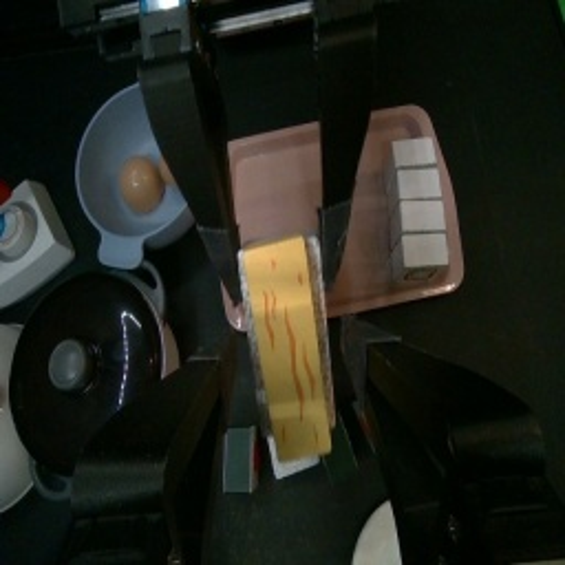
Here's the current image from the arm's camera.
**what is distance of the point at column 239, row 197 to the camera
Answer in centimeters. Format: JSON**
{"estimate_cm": 34.1}

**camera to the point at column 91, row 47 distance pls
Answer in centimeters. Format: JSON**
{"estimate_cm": 39.3}

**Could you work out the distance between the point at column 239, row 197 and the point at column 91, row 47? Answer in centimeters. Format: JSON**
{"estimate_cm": 23.2}

